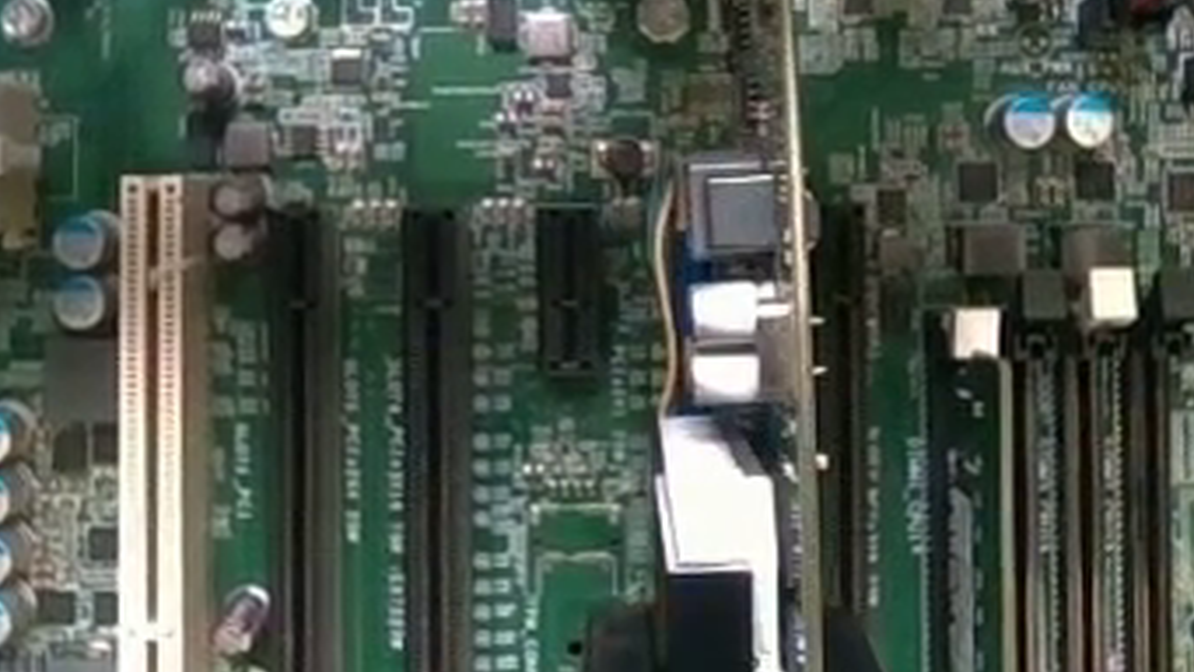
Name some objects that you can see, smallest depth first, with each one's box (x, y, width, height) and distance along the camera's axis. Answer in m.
cylindrical capacitor: [49, 273, 67, 63]; 0.209 m
cylindrical capacitor: [49, 210, 74, 63]; 0.210 m
cylindrical capacitor: [987, 94, 70, 56]; 0.211 m

